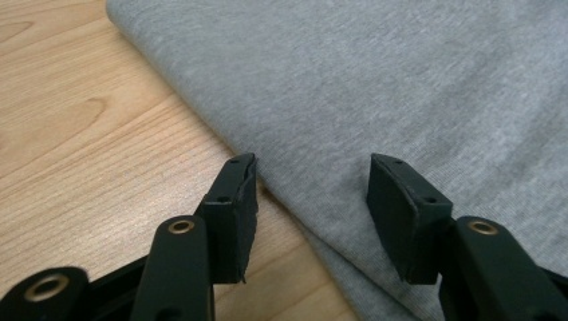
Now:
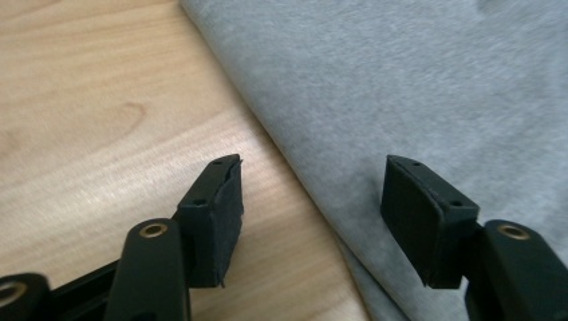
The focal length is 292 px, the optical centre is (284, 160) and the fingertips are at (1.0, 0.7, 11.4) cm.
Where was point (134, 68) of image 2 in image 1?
[95, 69]
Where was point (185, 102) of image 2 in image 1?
[141, 89]
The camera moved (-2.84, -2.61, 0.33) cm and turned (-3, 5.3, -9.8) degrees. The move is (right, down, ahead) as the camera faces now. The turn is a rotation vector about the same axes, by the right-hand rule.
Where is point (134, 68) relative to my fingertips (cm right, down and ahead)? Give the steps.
Same point in image 1: (95, 69)
Lens distortion: small
Corrected for the turn = (95, 69) rotated by (3, -5.3, 9.8) degrees = (71, 9)
Shift in x = 71 - 134 = -63 px
Pixels from centre = 71 - 284 = -213 px
Depth = (focal length * move right - pixels from centre * move ahead) / shift = (292 * (-2.84) - (-213) * 0.33) / (-63) = (-829.28 - (-70.29)) / (-63) = -758.99 / (-63) = 12.0 cm
Right of the camera = (x - centre x) * depth / focal length = (134 - 284) * 12.0 / 292 = -6.2 cm
Down from the camera = (y - centre y) * depth / focal length = (68 - 160) * 12.0 / 292 = -3.8 cm
From the fingertips = (right, down, depth) - fingertips = (-6.2, -3.8, 12.0) - (1.0, 0.7, 11.4) = (-7.2, -4.5, 0.6) cm
Between the fingers? no
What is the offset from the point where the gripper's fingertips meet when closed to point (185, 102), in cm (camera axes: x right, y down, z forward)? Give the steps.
Same point in image 1: (141, 89)
Lens distortion: small
Corrected for the turn = (141, 89) rotated by (3, -5.3, 9.8) degrees = (120, 41)
Shift in x = 120 - 185 = -65 px
Pixels from centre = 120 - 284 = -164 px
Depth = (focal length * move right - pixels from centre * move ahead) / shift = (292 * (-2.84) - (-164) * 0.33) / (-65) = (-829.28 - (-54.12)) / (-65) = -775.16 / (-65) = 11.9 cm
Right of the camera = (x - centre x) * depth / focal length = (185 - 284) * 11.9 / 292 = -4.0 cm
Down from the camera = (y - centre y) * depth / focal length = (102 - 160) * 11.9 / 292 = -2.4 cm
From the fingertips = (right, down, depth) - fingertips = (-4.0, -2.4, 11.9) - (1.0, 0.7, 11.4) = (-5.0, -3.1, 0.5) cm
Between the fingers? no
